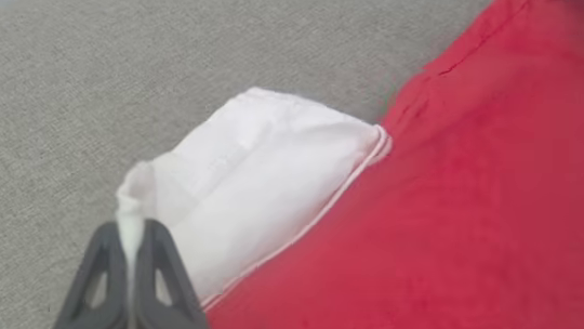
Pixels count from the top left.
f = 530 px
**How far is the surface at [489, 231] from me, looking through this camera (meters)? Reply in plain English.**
It's roughly 0.306 meters from the lens.

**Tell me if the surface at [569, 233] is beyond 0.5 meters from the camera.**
nope

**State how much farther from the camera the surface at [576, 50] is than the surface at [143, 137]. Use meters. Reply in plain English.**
by 0.116 meters

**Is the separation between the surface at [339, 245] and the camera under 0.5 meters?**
yep

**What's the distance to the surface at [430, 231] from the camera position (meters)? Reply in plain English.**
Looks like 0.297 meters.

